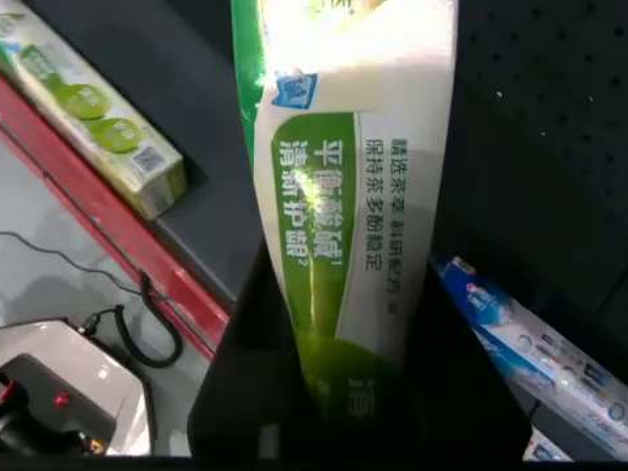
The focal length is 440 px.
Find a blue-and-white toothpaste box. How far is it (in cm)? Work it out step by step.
Pixel: (539, 360)
Edges: (540, 399), (578, 349)
Span in pixels = sqrt((578 - 540)^2 + (399 - 349)^2) = 63 px
Actual span: about 4.2 cm
Depth = focal length * actual span / span in pixels = 440 * 4.2 / 63 = 29.3 cm
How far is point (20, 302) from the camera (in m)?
1.159
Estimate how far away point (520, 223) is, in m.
0.367
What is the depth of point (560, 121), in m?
0.362
